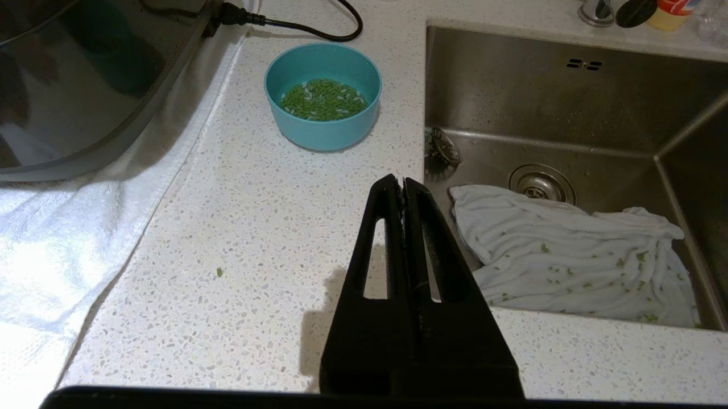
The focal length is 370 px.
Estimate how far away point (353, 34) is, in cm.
44.0
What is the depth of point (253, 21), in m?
0.406
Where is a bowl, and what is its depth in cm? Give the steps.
Pixel: (322, 94)
Edges: (267, 96), (379, 96)
Size in the image = 379 − 267 = 112 px
Physical size ≈ 10.6 cm
Distance = focal length × physical size / size in the image = 370 × 10.6 / 112 = 35.0 cm
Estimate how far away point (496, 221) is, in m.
0.538
